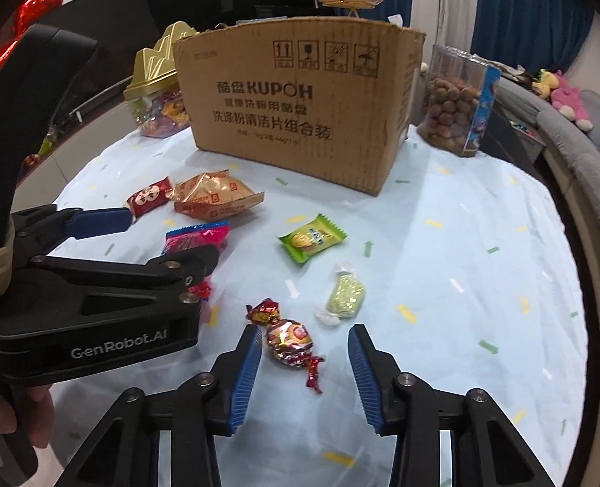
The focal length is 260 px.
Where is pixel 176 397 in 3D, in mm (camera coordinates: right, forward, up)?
(-38, 62, -46)

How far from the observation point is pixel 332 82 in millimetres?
159

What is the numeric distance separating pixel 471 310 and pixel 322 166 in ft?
0.561

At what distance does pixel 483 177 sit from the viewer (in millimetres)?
245

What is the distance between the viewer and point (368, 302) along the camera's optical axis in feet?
0.505

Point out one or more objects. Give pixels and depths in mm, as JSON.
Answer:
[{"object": "red-gold foil candy", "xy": [288, 339], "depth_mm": 126}, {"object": "green pack", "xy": [311, 238], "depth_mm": 173}, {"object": "pale green sweet", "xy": [344, 298], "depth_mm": 148}]

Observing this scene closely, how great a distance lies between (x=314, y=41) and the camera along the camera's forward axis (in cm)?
13.8

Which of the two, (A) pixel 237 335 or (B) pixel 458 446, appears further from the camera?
(A) pixel 237 335

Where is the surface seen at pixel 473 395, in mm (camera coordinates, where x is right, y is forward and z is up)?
(55, 57, -47)

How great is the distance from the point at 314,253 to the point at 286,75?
141mm

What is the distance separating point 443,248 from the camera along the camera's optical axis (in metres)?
0.180

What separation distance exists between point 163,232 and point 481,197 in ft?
1.041

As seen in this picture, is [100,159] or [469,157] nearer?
[469,157]

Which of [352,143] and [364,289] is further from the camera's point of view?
[352,143]

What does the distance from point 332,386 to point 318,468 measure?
4.7 cm

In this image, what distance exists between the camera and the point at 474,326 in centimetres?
13.5

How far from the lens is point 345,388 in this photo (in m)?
0.120

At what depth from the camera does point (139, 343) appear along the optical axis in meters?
0.076
